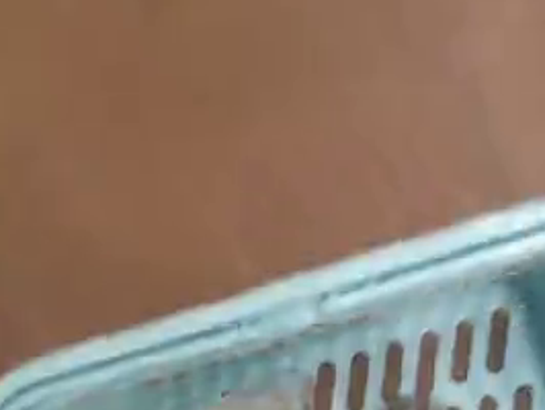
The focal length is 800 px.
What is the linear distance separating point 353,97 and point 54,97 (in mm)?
195

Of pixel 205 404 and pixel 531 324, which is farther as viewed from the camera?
pixel 205 404

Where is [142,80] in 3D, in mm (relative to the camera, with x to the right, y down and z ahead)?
(-82, -78, 518)

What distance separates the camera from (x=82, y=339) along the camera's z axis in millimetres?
515

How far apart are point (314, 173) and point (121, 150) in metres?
0.125

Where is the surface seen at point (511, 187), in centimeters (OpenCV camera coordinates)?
(14.3, -1.0, 47.1)

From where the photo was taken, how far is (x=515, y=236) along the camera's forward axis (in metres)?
0.297

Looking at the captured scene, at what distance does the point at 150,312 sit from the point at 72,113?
5.45 inches

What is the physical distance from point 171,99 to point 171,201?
0.065 meters

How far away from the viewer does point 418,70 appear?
0.486 m

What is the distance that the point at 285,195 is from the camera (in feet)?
1.628

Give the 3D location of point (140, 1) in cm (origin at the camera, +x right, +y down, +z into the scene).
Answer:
(-8.4, -12.9, 52.1)

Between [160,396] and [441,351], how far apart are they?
0.575 feet

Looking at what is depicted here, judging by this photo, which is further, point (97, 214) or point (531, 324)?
point (97, 214)

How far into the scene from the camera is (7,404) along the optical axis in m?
0.328

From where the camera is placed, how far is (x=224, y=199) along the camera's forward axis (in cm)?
50.3

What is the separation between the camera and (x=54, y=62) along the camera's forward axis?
1.737 ft

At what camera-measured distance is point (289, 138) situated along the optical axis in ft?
1.633

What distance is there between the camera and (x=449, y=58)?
1.585 ft

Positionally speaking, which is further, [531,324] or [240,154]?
[240,154]

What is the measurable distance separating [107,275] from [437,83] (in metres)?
0.240
